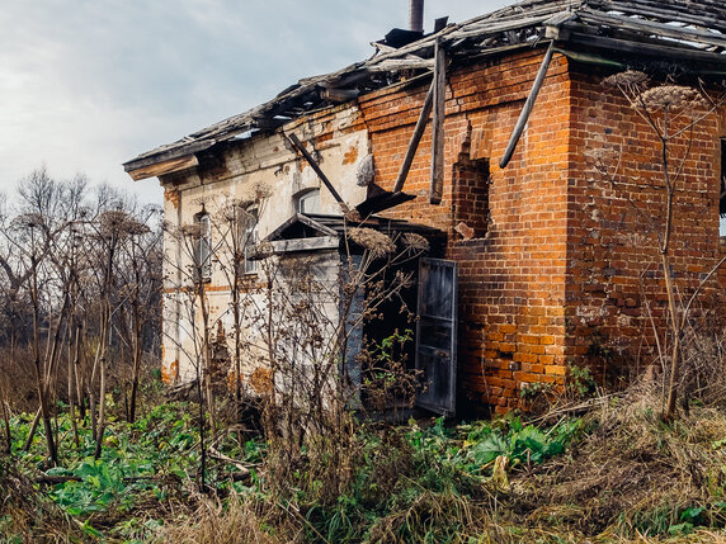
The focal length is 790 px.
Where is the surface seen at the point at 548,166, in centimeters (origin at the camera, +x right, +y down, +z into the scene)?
(186, -104, 781)

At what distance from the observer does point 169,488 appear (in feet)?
17.5

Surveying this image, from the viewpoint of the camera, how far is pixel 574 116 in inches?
302

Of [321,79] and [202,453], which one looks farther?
[321,79]

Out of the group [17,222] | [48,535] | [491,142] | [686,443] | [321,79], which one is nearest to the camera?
[48,535]

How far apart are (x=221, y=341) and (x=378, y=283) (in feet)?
4.78

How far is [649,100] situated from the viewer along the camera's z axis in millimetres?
6318

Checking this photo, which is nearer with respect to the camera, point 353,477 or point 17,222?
point 353,477

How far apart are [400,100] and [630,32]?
2.95m

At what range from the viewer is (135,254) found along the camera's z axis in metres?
8.21

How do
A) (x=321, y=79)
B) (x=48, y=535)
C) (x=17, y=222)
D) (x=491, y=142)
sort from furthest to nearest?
1. (x=321, y=79)
2. (x=491, y=142)
3. (x=17, y=222)
4. (x=48, y=535)

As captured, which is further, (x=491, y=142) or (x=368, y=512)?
(x=491, y=142)

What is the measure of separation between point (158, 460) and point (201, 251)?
8.28 meters

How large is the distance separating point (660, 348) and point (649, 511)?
3.17m

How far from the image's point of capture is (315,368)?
18.4 ft

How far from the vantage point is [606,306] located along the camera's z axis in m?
7.69

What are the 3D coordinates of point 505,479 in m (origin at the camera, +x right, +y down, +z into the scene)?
(1.00, 1.45, 5.40)

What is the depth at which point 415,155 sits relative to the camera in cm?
952

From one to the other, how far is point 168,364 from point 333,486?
376 inches

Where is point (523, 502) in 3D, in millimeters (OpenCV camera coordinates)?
(1021, 1462, 4898)

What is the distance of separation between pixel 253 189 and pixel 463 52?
19.2 feet

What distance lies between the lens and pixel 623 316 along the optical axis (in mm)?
7787

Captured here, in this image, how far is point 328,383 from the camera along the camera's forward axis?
19.0ft
